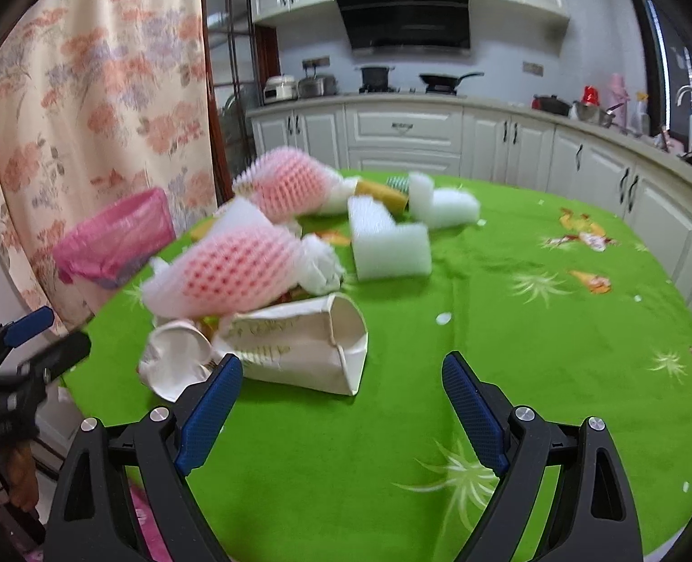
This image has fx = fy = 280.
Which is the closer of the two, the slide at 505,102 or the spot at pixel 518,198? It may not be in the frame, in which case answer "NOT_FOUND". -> NOT_FOUND
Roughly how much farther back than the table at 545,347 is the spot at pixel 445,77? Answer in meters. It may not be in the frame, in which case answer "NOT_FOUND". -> 1.18
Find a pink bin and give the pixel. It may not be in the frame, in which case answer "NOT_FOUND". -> 116,241
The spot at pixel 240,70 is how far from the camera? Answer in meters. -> 1.72
